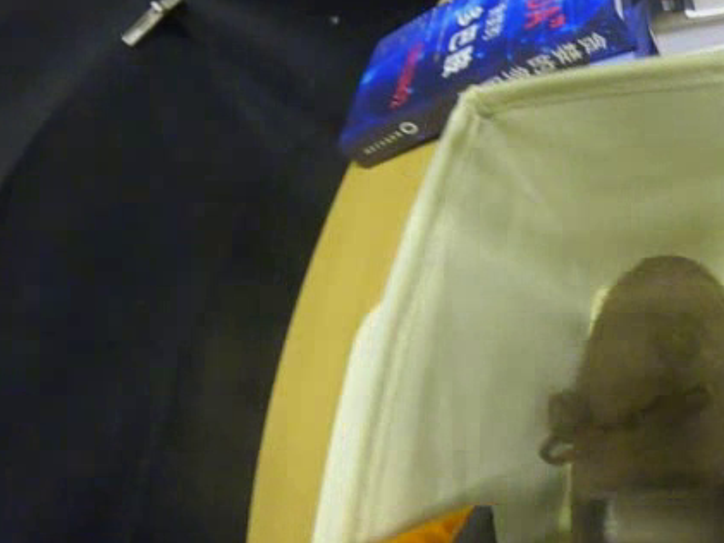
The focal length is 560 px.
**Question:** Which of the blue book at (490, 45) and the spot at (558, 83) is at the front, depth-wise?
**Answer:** The spot at (558, 83) is nearer the lens.

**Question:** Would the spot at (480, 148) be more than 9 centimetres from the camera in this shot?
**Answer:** Yes

